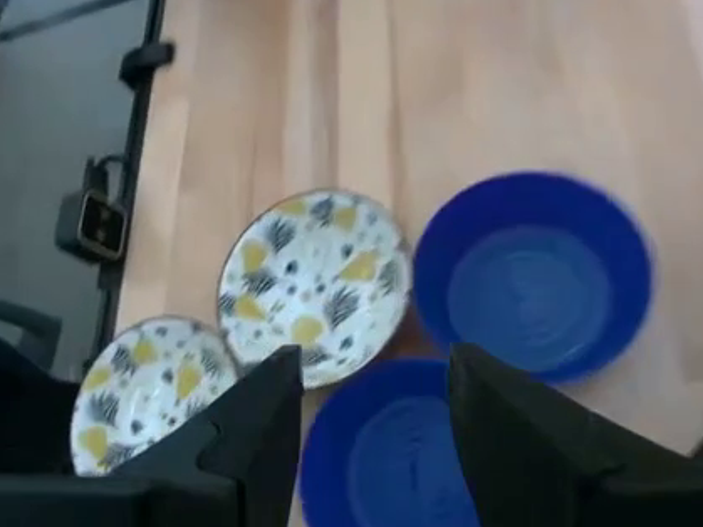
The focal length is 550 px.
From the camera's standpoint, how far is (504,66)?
39.3 centimetres

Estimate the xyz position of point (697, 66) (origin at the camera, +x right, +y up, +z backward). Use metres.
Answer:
(0.214, 0.122, -0.351)

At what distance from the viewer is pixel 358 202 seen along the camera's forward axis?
330mm

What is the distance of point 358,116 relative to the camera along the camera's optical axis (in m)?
0.42

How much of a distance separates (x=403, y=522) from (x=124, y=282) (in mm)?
280

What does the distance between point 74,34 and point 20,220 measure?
83.7 centimetres

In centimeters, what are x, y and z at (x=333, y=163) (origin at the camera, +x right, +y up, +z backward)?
(-1.4, 7.4, -40.8)

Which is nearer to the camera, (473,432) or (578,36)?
(473,432)

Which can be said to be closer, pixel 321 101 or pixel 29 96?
pixel 321 101

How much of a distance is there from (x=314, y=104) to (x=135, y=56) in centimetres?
21.4

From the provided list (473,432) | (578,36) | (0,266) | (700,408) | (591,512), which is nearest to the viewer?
(591,512)

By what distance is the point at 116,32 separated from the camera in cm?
204.6

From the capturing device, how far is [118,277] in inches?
16.99

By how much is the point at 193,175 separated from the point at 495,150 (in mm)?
240

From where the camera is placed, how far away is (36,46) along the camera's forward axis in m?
2.21

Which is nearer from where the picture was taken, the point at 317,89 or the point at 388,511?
the point at 388,511

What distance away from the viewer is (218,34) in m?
0.50

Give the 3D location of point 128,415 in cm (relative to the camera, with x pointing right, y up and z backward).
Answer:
(-15.1, -10.3, -35.5)

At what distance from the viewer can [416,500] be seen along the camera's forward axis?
0.995 feet

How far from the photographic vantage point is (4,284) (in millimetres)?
1746

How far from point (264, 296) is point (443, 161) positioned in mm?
153

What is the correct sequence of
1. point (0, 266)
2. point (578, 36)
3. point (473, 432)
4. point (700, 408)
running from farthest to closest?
point (0, 266), point (578, 36), point (700, 408), point (473, 432)

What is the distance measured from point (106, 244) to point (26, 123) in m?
2.01
